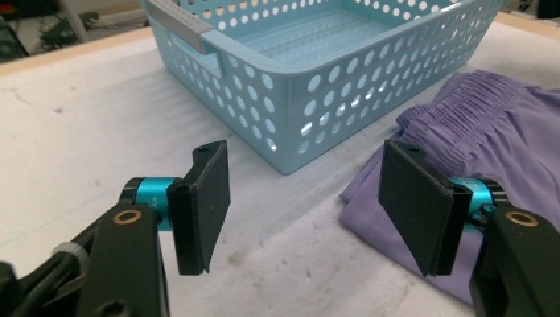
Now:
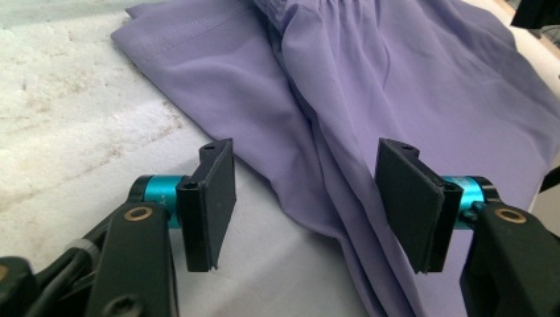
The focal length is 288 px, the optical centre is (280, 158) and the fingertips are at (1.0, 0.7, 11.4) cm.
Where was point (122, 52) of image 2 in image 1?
[348, 229]
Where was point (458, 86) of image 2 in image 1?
out of view
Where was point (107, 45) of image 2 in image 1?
[336, 225]
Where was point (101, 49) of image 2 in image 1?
[334, 230]
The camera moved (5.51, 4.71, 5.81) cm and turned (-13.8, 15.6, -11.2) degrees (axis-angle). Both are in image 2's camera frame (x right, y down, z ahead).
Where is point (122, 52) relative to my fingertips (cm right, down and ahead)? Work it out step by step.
In image 1: (348, 229)
Lens distortion: small
Corrected for the turn = (348, 229) rotated by (13.8, -15.6, 11.2) degrees = (260, 161)
Parallax in x = 260 - 122 = 138 px
Pixels from centre = 260 - 280 = -20 px
Depth = (focal length * move right - pixels from centre * move ahead) / parallax = (288 * 5.51 - (-20) * 5.81) / 138 = (1586.88 - (-116.2)) / 138 = 1703.08 / 138 = 12.3 cm
Right of the camera = (x - centre x) * depth / focal length = (122 - 280) * 12.3 / 288 = -6.7 cm
Down from the camera = (y - centre y) * depth / focal length = (52 - 158) * 12.3 / 288 = -4.5 cm
From the fingertips = (right, down, depth) - fingertips = (-6.7, -4.5, 12.3) - (1.0, 0.7, 11.4) = (-7.7, -5.2, 0.9) cm
Would closing now pinch that exact spot? no
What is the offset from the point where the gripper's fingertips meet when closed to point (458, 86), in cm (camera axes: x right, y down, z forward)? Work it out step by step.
In image 1: out of view, so can't triangulate
Depth by eye ~ 18.1 cm
Right of the camera ~ 11.4 cm
Down from the camera ~ -4.6 cm
From the fingertips = (right, down, depth) - fingertips = (11.4, -4.6, 18.1) - (1.0, 0.7, 11.4) = (10.4, -5.3, 6.7) cm
Would closing now pinch that exact spot? no
